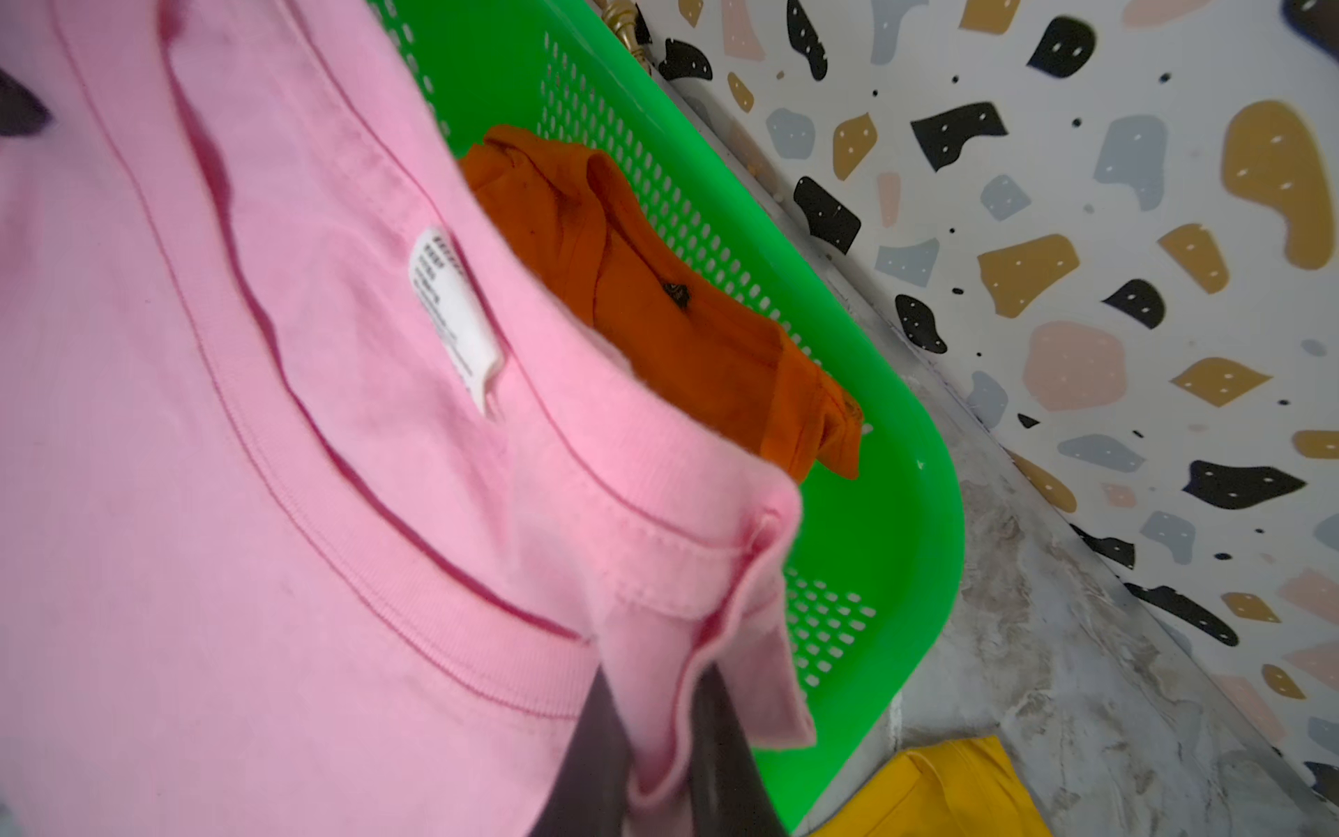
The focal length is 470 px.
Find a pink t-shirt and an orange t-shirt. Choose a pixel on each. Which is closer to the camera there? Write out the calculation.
Pink t-shirt: at (328, 577), depth ≈ 11.1 cm
Orange t-shirt: at (708, 353), depth ≈ 24.4 cm
Compare the depths: 11.1 < 24.4
Answer: pink t-shirt
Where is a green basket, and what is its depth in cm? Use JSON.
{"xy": [509, 62], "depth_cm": 25.4}
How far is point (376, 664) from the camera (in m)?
0.108
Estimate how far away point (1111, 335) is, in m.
0.253
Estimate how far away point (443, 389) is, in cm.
10.8
